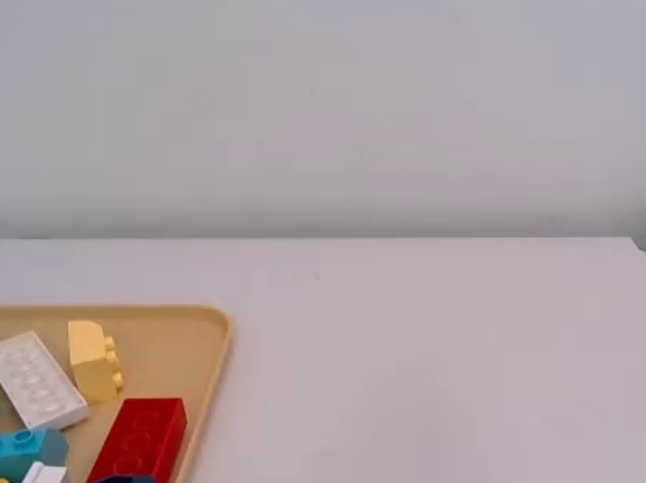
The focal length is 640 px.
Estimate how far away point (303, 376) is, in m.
0.403
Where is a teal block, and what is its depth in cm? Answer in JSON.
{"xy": [4, 454], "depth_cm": 30.7}
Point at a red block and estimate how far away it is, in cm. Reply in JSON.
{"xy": [142, 446], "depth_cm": 32.5}
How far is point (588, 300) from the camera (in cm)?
48.1
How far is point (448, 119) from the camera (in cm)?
53.9
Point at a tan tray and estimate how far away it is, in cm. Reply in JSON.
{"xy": [171, 345], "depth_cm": 42.5}
